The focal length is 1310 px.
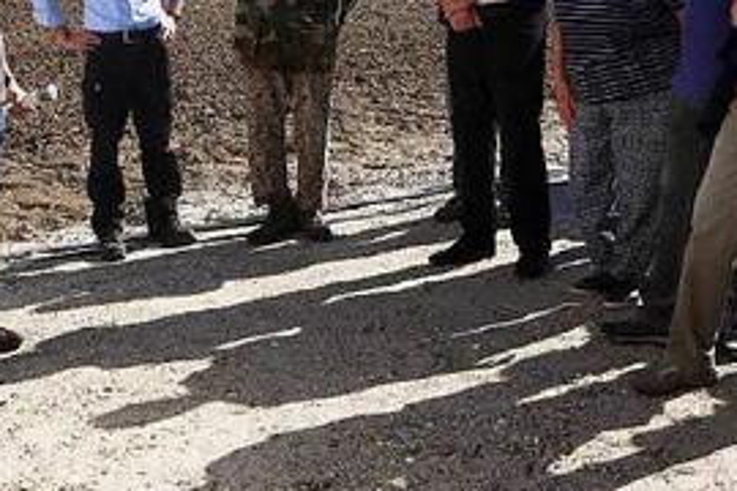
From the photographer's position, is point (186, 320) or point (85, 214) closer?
point (186, 320)

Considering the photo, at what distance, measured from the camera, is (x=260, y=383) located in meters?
4.88

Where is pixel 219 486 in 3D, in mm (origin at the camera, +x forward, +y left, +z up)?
(4062, 454, -734)

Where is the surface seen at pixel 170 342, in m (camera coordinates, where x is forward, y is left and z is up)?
(5.32, 0.80, -0.39)

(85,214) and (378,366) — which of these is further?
(85,214)

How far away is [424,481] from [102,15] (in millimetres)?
3245

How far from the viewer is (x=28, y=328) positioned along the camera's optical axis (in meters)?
5.51

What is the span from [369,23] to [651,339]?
10.1m

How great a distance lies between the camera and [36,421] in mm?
4585

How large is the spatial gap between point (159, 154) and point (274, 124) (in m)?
0.60

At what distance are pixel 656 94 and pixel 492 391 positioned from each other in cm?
147

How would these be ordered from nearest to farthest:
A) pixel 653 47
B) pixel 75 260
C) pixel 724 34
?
pixel 724 34 < pixel 653 47 < pixel 75 260

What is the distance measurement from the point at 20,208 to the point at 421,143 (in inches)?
115

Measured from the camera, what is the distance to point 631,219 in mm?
5490

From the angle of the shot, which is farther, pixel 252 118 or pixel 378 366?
pixel 252 118

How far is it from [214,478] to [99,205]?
8.95 feet

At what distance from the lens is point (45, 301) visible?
19.2 ft

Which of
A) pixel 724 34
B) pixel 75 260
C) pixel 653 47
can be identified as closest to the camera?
pixel 724 34

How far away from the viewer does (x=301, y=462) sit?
4.21 metres

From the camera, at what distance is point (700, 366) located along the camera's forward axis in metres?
4.55

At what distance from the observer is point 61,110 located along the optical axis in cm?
989

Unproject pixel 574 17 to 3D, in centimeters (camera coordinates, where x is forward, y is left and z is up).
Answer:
(537, -85, 94)

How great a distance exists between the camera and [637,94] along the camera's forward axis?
17.5ft
